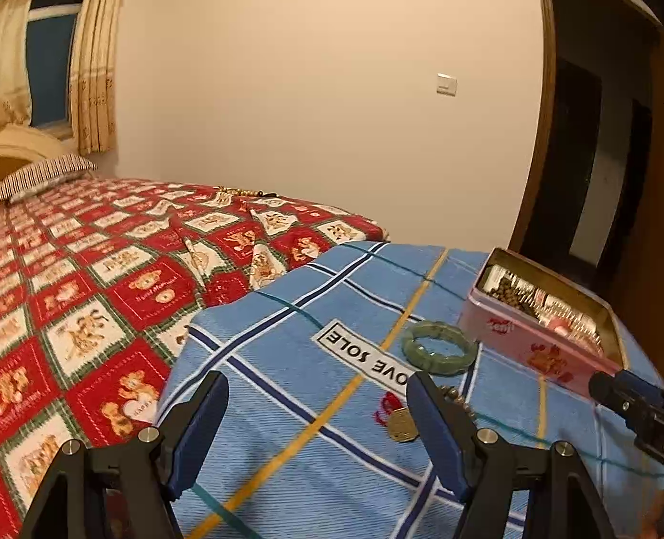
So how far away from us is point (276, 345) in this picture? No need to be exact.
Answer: 20 centimeters from the camera.
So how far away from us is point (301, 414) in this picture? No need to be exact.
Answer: 16 centimeters from the camera.
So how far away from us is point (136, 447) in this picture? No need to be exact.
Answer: 6 centimeters from the camera.
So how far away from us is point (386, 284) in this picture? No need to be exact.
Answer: 31 centimeters from the camera.
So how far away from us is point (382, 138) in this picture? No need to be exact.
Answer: 126 centimeters from the camera.
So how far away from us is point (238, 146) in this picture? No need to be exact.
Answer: 158 centimeters from the camera.
